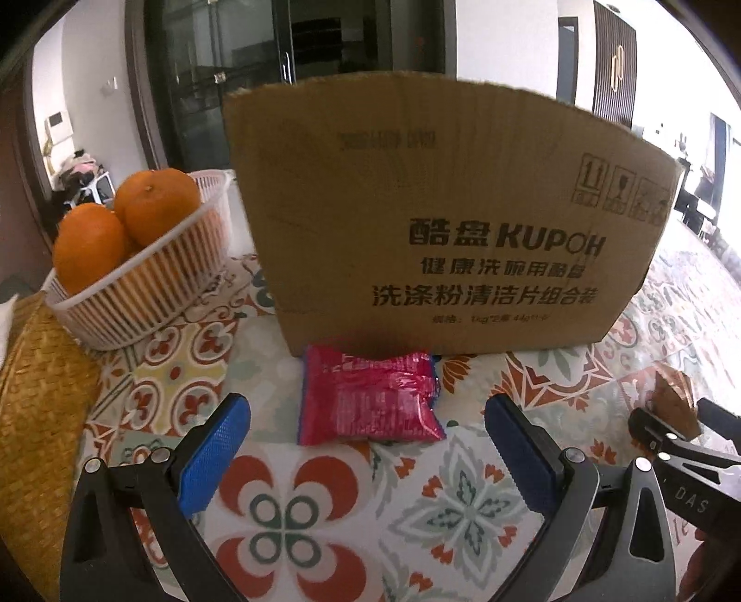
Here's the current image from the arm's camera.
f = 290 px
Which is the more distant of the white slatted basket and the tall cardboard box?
white slatted basket
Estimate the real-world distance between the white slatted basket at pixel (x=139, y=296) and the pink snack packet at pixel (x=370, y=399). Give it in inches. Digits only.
7.5
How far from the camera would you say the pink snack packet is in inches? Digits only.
5.3
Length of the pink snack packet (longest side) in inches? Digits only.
2.9
